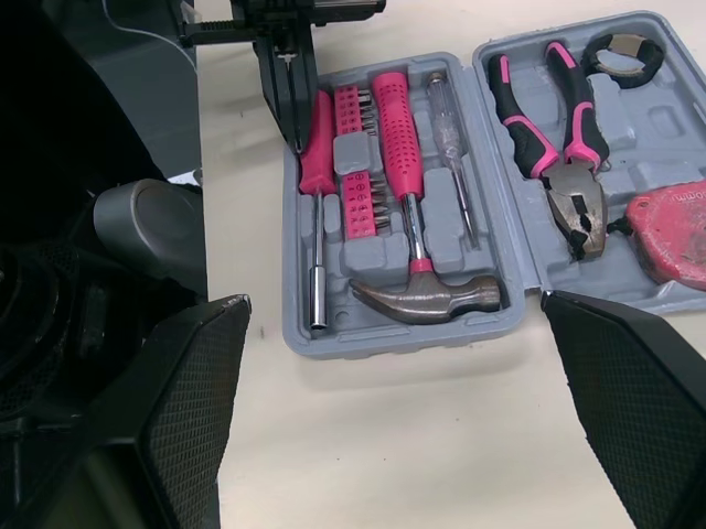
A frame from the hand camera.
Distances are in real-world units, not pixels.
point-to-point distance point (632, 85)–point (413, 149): 140 mm
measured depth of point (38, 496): 50 mm
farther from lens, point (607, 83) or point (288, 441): point (607, 83)
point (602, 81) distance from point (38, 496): 312 mm
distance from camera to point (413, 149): 264 mm
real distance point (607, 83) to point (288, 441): 275 mm
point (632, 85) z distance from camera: 261 mm
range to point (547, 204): 230 mm
